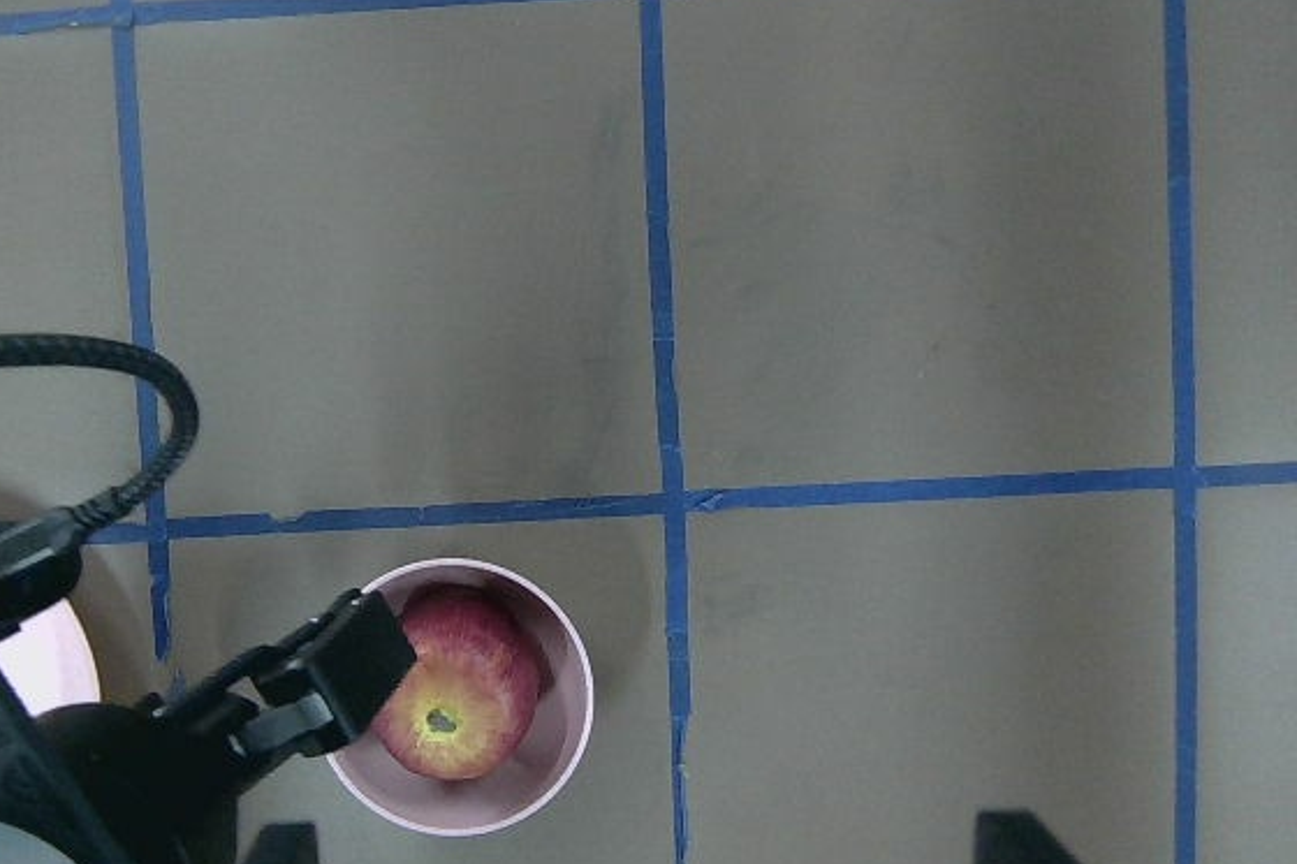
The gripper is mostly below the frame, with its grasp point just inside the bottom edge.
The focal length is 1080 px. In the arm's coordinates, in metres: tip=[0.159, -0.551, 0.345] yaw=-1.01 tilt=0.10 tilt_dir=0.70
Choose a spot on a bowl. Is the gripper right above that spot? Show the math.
Bowl: pixel (450, 809)
Going straight down, the gripper lands at: (604, 575)
Gap right in the picture ≈ -0.070 m
Gap up in the picture ≈ -0.097 m
Picture right, in the arm's axes = (cos(yaw), sin(yaw)) = (cos(-1.01), sin(-1.01)) = (0.532, -0.847)
Picture up, in the arm's axes = (-sin(yaw), cos(yaw)) = (0.847, 0.532)
Move = gap right × picture right + gap up × picture up = -0.070 × (0.532, -0.847) + (-0.097) × (0.847, 0.532) = (-0.119, 0.008) m
Goal = tip + move = (0.159, -0.551) + (-0.119, 0.008) = (0.040, -0.543) m
Length of the move = √((-0.119)² + 0.008²) = 0.119 m
Lined up (within 0.02 m)? 0.119 ≥ 0.02, so no
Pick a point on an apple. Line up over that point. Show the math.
Apple: pixel (455, 719)
Going straight down, the gripper lands at: (604, 575)
Gap right in the picture ≈ -0.063 m
Gap up in the picture ≈ -0.050 m
Picture right, in the arm's axes = (cos(yaw), sin(yaw)) = (cos(-1.01), sin(-1.01)) = (0.532, -0.847)
Picture up, in the arm's axes = (-sin(yaw), cos(yaw)) = (0.847, 0.532)
Move = gap right × picture right + gap up × picture up = -0.063 × (0.532, -0.847) + (-0.050) × (0.847, 0.532) = (-0.076, 0.027) m
Goal = tip + move = (0.159, -0.551) + (-0.076, 0.027) = (0.083, -0.524) m
Length of the move = √((-0.076)² + 0.027²) = 0.081 m
Lined up before the move (within 0.02 m)? 0.081 ≥ 0.02, so no
